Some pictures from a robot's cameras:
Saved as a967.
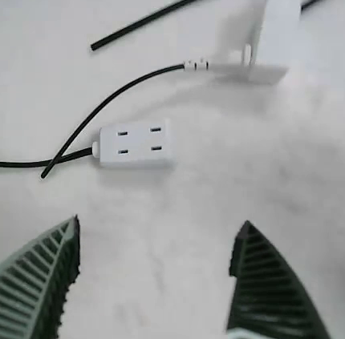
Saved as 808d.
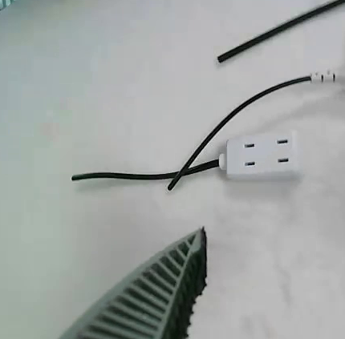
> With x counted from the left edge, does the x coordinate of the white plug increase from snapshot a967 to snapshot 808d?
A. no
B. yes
B
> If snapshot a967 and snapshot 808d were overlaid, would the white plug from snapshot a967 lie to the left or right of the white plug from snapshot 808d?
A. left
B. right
A
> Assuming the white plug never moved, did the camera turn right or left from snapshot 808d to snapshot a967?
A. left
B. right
B
